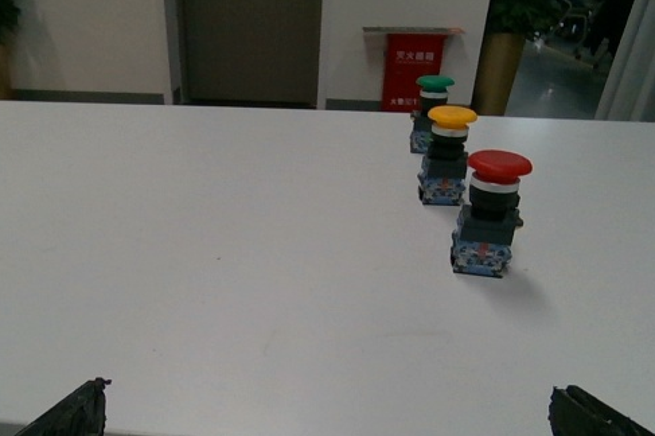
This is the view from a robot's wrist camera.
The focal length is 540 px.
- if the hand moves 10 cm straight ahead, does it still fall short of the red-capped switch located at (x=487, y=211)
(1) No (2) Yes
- 2
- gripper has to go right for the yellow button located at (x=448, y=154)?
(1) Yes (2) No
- 1
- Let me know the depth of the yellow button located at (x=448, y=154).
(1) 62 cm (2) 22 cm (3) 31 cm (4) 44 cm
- 4
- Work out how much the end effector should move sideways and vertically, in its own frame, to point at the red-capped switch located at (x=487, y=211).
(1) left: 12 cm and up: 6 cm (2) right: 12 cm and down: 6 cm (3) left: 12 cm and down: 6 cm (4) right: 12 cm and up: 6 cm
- 2
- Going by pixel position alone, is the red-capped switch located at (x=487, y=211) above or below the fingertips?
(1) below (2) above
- 2
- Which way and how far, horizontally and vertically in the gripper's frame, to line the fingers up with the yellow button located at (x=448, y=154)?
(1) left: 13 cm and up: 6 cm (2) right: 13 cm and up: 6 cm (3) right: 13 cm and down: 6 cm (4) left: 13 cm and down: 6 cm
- 3
